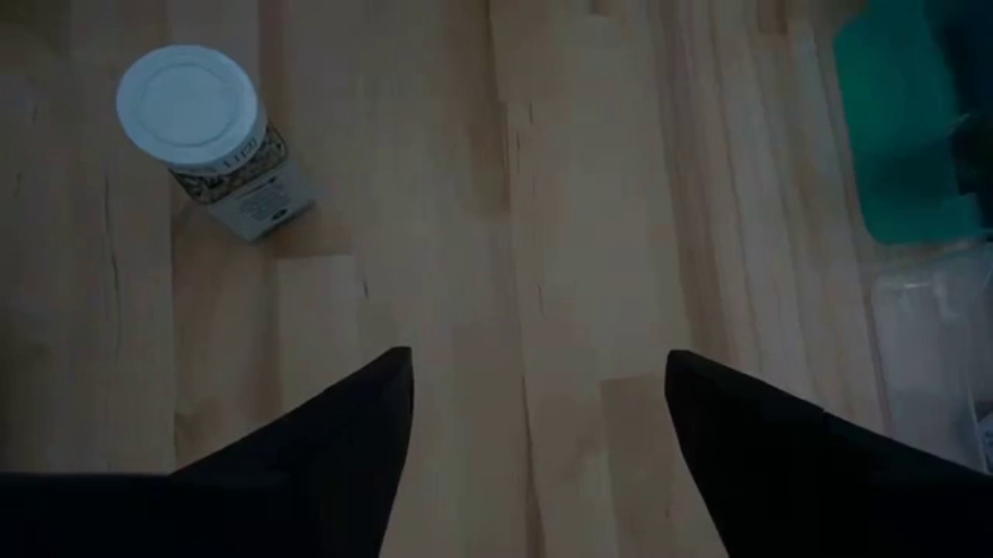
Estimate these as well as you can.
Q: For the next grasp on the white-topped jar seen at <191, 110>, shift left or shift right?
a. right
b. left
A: b.
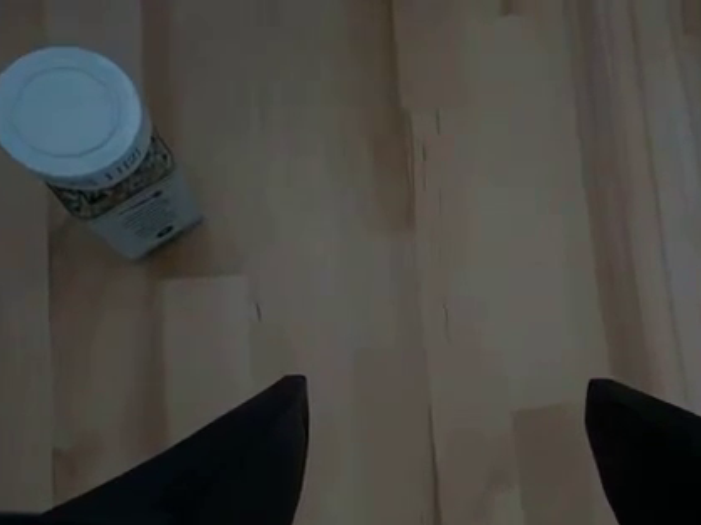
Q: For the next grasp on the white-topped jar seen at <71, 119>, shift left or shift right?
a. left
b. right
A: a.
